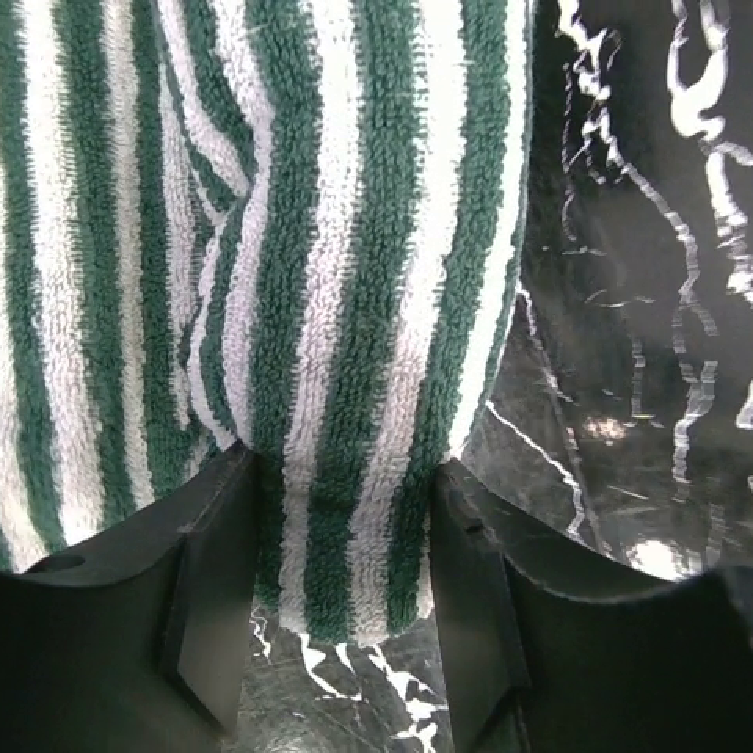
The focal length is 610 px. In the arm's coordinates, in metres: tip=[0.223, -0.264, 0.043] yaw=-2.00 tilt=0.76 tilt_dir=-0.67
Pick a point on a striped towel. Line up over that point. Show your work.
Striped towel: pixel (159, 231)
Spot straight below the gripper: (344, 461)
Gap right in the image ~ -0.045 m
Gap up in the image ~ 0.057 m
Image right, in the arm's axes = (cos(yaw), sin(yaw)) = (cos(-2.00), sin(-2.00)) = (-0.416, -0.909)
Image up, in the arm's axes = (-sin(yaw), cos(yaw)) = (0.909, -0.416)
Move = gap right * image right + gap up * image up = -0.045 * (-0.416, -0.909) + 0.057 * (0.909, -0.416) = (0.071, 0.017) m
New position = tip + move = (0.223, -0.264) + (0.071, 0.017) = (0.294, -0.247) m
Length of the move = sqrt(0.071**2 + 0.017**2) = 0.073 m
Lined up already (within 0.02 m)? 0.073 >= 0.02, so no
